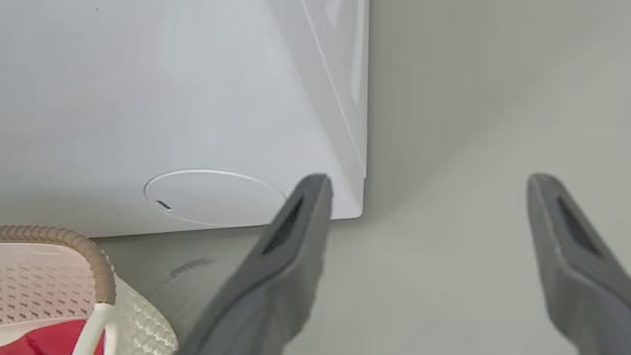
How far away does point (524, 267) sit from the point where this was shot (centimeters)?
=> 43.1
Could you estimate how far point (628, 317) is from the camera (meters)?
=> 0.068
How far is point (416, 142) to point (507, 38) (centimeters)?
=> 18.5
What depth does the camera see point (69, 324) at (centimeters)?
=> 50.6
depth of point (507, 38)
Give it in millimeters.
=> 571
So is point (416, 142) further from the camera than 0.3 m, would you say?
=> Yes.
